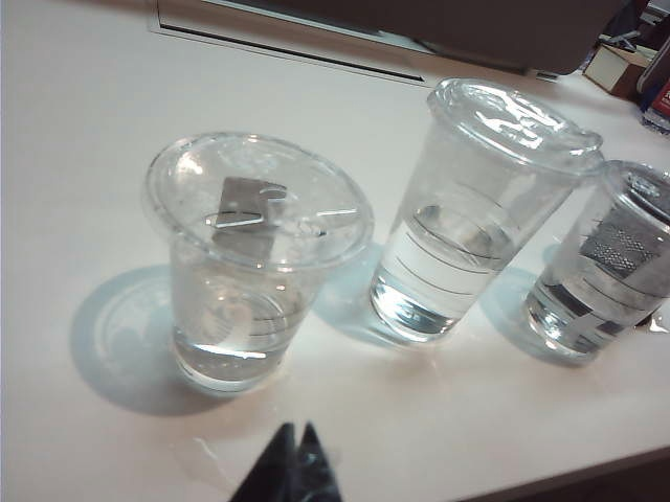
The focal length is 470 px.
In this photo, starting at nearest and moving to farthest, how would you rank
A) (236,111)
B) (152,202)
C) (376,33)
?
1. (152,202)
2. (236,111)
3. (376,33)

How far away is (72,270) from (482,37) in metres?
0.813

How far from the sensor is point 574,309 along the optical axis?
32.7cm

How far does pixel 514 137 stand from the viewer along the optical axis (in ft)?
0.760

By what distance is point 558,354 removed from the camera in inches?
13.83

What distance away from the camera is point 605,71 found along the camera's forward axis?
108.9 cm

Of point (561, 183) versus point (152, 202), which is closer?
point (152, 202)

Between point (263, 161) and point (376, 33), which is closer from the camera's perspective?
point (263, 161)

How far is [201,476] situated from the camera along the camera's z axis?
213 mm

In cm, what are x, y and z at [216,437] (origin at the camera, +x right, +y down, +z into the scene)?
(-6.1, 8.9, 22.8)

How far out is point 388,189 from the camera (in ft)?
1.494

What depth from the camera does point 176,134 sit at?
41.3 cm

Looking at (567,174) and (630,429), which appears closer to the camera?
(567,174)

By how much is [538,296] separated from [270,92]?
36.0 centimetres

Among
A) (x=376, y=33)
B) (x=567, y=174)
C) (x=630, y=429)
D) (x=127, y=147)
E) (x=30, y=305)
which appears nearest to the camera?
(x=567, y=174)

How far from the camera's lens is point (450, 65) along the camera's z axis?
0.842 meters

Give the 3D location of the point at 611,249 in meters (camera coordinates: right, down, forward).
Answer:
(0.165, -0.002, 0.294)

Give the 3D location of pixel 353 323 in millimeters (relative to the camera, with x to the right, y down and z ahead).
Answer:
(6, 47, 311)

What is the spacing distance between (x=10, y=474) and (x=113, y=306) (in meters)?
0.095

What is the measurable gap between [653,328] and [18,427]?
46.2 cm

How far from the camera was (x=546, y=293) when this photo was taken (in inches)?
13.43

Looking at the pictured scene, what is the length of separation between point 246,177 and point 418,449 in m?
0.169

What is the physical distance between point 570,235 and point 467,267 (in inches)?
4.04
